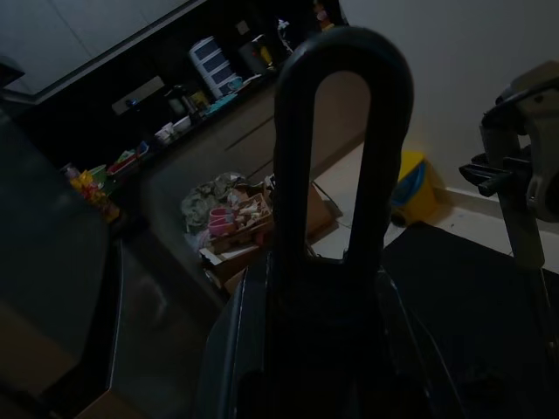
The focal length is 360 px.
how far behind the point at (211, 350), depth-wise, is the point at (510, 216)? Measure in m.
approximately 0.245 metres
how far behind the point at (363, 170), depth-wise, is the point at (250, 206)? Measure in m.
approximately 1.462 metres
Could you tell me how far apart the point at (250, 206) and the point at (285, 68) really are? Measure in m.
approximately 1.470 metres
Not the pixel distance, the real one: how far is the point at (251, 340) from the point at (363, 170)? Measure in m.
approximately 0.039 metres
Q: distance between the point at (510, 216) and the point at (279, 250)? Measure in m.
approximately 0.309 metres
Tell me the distance from the viewpoint to the point at (285, 68). Measure in m.
approximately 0.069 metres
Tell me the distance from the viewpoint to the point at (251, 340). Measure in m.
approximately 0.066 metres
